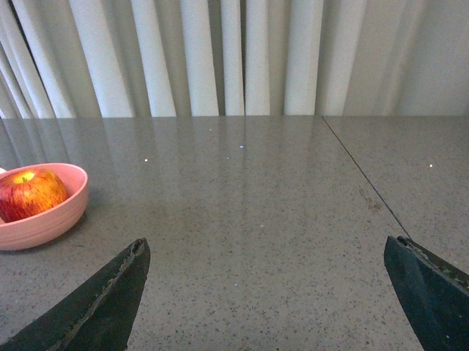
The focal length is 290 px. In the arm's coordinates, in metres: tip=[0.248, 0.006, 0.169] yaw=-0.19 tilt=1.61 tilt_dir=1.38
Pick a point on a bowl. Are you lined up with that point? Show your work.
Bowl: pixel (26, 233)
Going straight down, the gripper lands: below the picture
Error right in the picture: about -0.226 m
Error up in the picture: about 0.158 m
Picture right, in the arm's axes = (cos(yaw), sin(yaw)) = (cos(-0.19), sin(-0.19)) = (0.982, -0.189)
Picture up, in the arm's axes = (-sin(yaw), cos(yaw)) = (0.189, 0.982)
Move = error right * picture right + error up * picture up = -0.226 * (0.982, -0.189) + 0.158 * (0.189, 0.982) = (-0.192, 0.198) m
New position = tip + move = (0.248, 0.006) + (-0.192, 0.198) = (0.056, 0.204) m
Distance to move = sqrt((-0.192)^2 + 0.198^2) = 0.276 m
Lined up (within 0.02 m)? 0.276 >= 0.02, so no
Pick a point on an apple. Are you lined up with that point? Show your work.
Apple: pixel (30, 191)
Going straight down, the gripper lands: below the picture
Error right in the picture: about -0.239 m
Error up in the picture: about 0.199 m
Picture right, in the arm's axes = (cos(yaw), sin(yaw)) = (cos(-0.19), sin(-0.19)) = (0.982, -0.189)
Picture up, in the arm's axes = (-sin(yaw), cos(yaw)) = (0.189, 0.982)
Move = error right * picture right + error up * picture up = -0.239 * (0.982, -0.189) + 0.199 * (0.189, 0.982) = (-0.197, 0.241) m
New position = tip + move = (0.248, 0.006) + (-0.197, 0.241) = (0.051, 0.247) m
Distance to move = sqrt((-0.197)^2 + 0.241^2) = 0.311 m
Lined up (within 0.02 m)? 0.311 >= 0.02, so no
